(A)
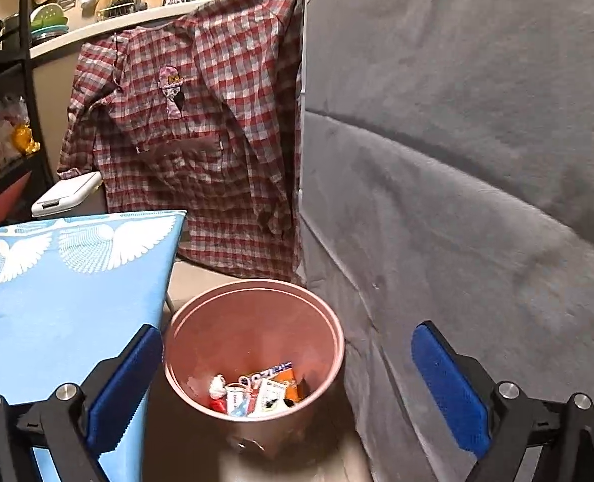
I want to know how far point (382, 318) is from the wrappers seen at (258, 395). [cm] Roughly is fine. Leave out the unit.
29
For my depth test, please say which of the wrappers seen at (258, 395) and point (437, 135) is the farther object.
wrappers seen at (258, 395)
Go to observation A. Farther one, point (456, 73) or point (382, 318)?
point (382, 318)
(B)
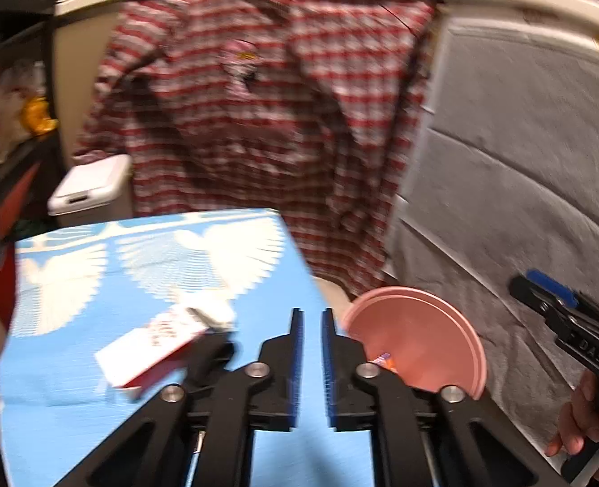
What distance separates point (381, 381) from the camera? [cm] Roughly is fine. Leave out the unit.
7
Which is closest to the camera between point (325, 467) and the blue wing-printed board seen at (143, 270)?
point (325, 467)
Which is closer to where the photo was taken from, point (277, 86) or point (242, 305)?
point (242, 305)
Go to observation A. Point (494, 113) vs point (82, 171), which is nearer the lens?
point (494, 113)
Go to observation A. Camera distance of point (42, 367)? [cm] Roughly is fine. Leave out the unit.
26
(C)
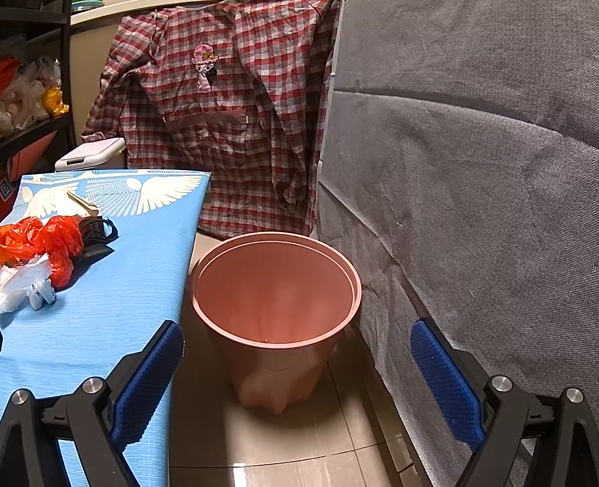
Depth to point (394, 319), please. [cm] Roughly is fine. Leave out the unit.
34
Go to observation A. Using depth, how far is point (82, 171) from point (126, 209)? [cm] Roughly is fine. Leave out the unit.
21
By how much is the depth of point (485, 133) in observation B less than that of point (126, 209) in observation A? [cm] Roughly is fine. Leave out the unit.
58
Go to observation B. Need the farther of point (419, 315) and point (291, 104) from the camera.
point (291, 104)
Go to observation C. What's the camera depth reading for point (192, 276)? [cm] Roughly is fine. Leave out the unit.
41
